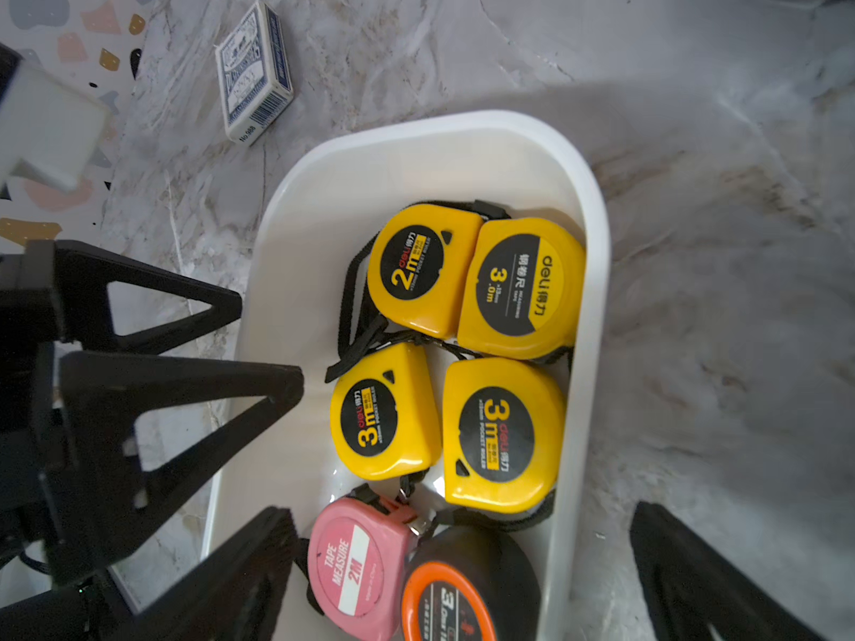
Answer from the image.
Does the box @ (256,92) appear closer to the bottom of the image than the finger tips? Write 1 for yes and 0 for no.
0
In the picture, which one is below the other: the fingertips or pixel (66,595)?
pixel (66,595)
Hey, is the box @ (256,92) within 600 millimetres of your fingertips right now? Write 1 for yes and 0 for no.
1
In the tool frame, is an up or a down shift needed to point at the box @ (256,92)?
up
